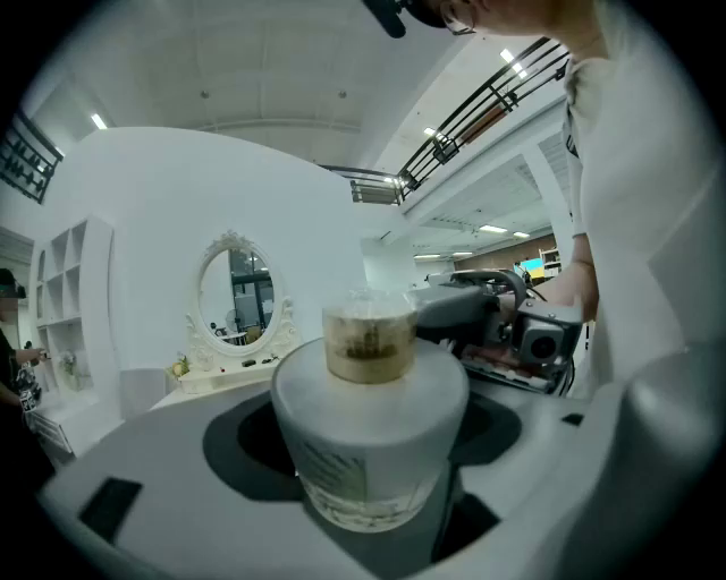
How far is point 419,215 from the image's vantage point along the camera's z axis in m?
2.900

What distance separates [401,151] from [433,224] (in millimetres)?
1894

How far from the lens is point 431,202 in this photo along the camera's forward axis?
257.8cm

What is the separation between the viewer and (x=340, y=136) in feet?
9.670

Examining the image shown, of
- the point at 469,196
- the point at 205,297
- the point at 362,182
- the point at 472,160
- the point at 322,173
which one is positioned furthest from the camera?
the point at 362,182

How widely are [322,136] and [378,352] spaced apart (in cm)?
443.3

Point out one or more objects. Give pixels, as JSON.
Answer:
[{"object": "bottle", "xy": [370, 425]}]

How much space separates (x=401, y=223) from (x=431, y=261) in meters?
2.050

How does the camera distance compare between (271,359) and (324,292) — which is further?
(324,292)

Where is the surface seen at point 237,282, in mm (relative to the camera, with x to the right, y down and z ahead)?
(-731, -41, 852)

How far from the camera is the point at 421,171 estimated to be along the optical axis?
272.8 cm

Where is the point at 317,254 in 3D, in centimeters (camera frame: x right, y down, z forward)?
(-28.9, -21.6, 100.6)

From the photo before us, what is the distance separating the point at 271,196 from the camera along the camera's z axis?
0.921 meters

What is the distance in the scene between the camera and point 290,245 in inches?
37.20

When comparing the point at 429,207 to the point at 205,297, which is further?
the point at 429,207

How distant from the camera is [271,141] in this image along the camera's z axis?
2634 mm

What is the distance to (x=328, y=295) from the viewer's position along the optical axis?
1007 mm

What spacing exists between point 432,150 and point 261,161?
112.98 inches
